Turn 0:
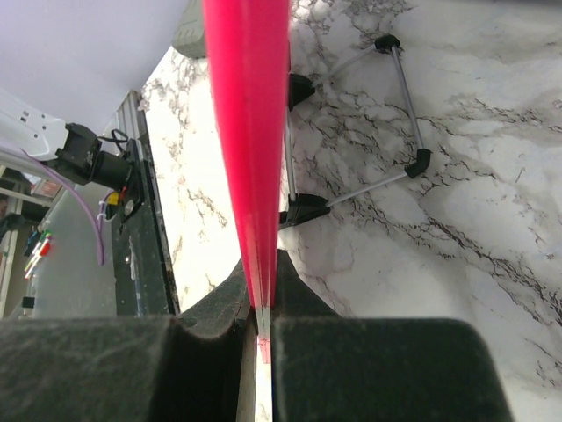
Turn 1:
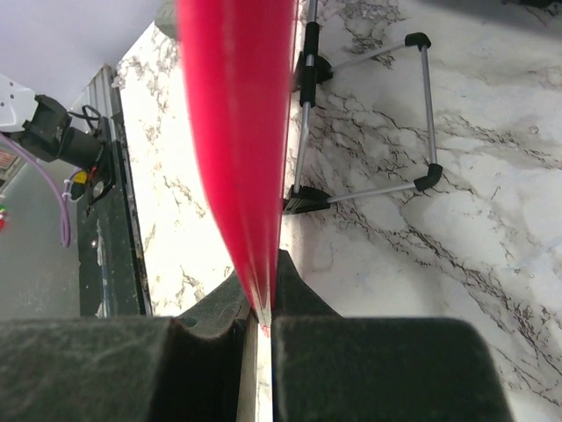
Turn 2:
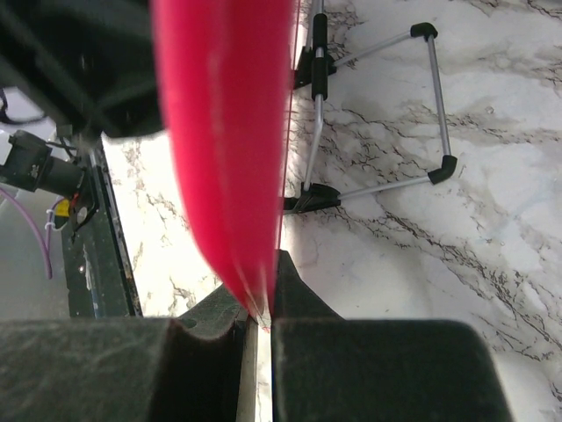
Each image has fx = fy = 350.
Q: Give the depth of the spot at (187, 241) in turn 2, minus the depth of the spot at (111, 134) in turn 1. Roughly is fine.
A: -22 cm
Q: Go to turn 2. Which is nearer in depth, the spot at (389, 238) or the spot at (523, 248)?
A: the spot at (523, 248)
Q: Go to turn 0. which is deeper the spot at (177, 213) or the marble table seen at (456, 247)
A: the spot at (177, 213)
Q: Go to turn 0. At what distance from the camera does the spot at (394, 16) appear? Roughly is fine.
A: approximately 34 cm
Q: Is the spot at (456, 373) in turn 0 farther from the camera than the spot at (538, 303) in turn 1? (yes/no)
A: no
